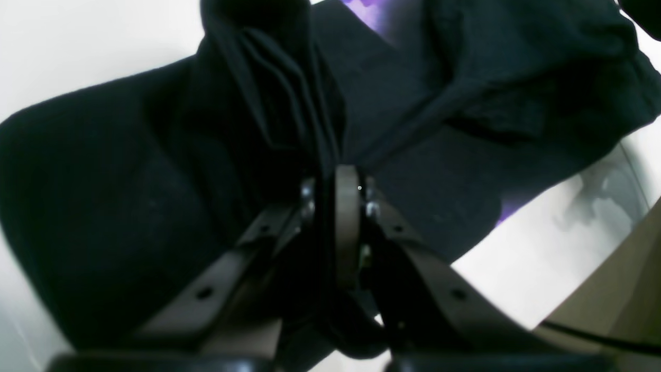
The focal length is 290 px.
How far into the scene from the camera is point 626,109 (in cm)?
20.9

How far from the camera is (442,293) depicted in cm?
6.0

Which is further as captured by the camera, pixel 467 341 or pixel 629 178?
pixel 629 178

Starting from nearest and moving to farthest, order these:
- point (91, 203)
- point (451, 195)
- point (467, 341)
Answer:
1. point (467, 341)
2. point (91, 203)
3. point (451, 195)

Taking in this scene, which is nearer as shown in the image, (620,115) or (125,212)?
(125,212)

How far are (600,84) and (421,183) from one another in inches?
6.52

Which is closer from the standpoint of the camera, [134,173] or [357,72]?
[134,173]

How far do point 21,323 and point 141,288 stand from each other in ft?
0.242

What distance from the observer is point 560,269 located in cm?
20.5

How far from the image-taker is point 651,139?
249mm

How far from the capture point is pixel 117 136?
0.136m

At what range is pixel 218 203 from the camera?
137mm

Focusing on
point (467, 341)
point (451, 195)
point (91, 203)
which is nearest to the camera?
point (467, 341)

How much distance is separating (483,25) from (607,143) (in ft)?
0.424

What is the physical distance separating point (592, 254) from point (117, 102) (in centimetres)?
32.7

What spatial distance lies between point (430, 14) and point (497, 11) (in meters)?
0.053

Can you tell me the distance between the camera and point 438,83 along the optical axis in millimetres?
193

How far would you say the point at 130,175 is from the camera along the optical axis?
13.4 cm

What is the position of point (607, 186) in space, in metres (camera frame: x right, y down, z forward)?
(0.223, 0.000, 0.225)

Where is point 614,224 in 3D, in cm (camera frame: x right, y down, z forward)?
(22.6, 3.1, 22.2)

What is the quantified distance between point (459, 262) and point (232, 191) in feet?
0.495

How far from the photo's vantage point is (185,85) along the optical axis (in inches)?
5.63

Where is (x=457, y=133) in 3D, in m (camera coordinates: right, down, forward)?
(0.085, -0.036, 0.193)
